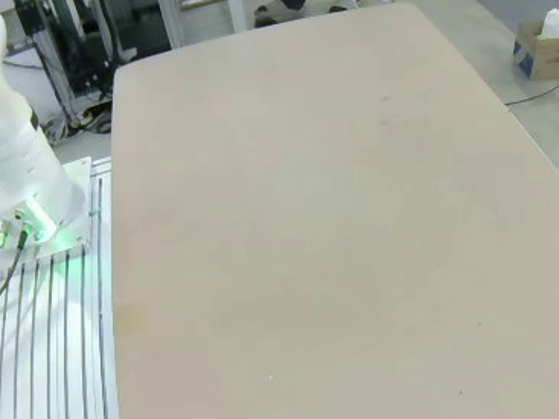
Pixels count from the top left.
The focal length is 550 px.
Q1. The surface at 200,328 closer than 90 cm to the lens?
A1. Yes.

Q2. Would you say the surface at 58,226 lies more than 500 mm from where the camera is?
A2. Yes.

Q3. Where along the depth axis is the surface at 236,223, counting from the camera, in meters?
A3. About 0.690 m.

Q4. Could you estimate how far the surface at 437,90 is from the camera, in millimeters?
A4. About 829 mm.

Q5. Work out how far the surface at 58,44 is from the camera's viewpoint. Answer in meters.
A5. About 2.389 m.

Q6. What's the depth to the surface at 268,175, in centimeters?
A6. About 74.2 cm.

